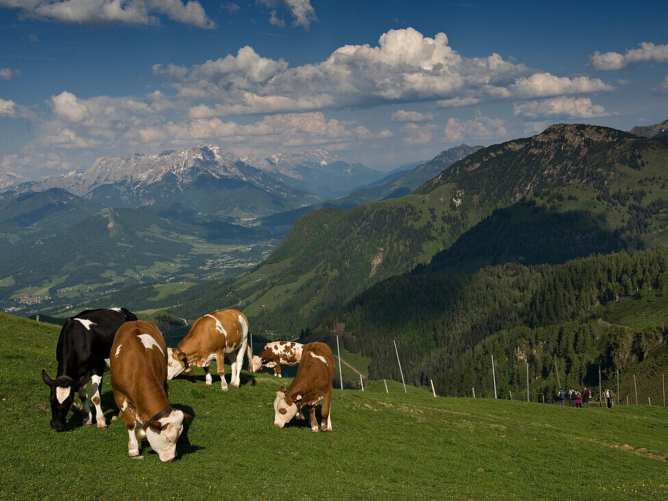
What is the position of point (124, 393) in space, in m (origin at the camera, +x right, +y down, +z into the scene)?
(-9.19, 6.30, 19.28)

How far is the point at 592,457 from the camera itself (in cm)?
3364

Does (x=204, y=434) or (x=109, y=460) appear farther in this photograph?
(x=204, y=434)

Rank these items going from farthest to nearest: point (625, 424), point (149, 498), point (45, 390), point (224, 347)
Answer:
point (625, 424) → point (224, 347) → point (45, 390) → point (149, 498)

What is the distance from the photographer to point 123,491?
1686 cm

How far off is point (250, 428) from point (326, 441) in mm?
4597

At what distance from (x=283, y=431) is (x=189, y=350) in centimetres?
798

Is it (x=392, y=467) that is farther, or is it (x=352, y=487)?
(x=392, y=467)

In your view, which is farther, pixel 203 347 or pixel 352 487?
pixel 203 347

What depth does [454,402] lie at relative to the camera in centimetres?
5518

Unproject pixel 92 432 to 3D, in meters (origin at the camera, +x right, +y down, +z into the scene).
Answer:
(-11.52, 8.74, 20.94)

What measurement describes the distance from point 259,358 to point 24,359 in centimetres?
2579

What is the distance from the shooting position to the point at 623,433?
46.3 meters

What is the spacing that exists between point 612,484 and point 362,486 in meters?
17.0

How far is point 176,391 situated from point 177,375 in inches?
116

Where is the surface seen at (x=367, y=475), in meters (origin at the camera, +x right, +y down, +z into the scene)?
(1.77, 11.85, 23.11)

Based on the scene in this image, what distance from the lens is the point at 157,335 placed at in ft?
73.9

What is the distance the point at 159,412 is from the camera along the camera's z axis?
1840 cm

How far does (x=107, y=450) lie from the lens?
19.8 meters

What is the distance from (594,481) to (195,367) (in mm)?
31247

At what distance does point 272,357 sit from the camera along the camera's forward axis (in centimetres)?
5073

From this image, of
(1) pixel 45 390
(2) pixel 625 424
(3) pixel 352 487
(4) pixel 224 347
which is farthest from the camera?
(2) pixel 625 424

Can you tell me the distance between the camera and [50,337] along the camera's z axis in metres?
41.1
